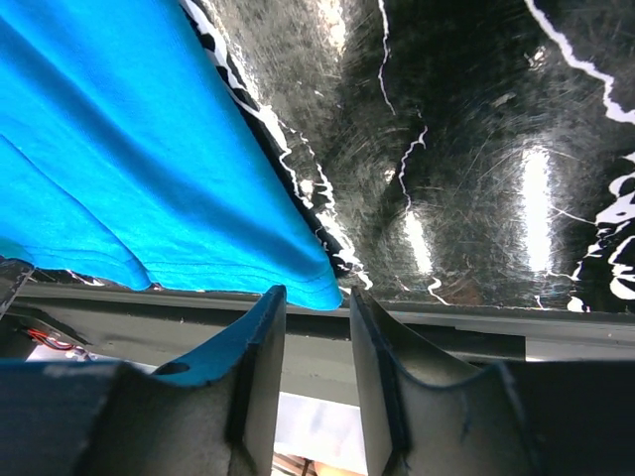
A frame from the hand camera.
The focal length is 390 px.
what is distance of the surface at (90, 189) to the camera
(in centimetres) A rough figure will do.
16 cm
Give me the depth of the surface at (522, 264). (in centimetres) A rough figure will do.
13 cm
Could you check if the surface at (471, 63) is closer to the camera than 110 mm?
yes
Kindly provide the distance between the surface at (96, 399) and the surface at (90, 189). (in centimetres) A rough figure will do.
15 cm
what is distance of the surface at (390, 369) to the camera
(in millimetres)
72 mm
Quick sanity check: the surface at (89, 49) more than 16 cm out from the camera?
no
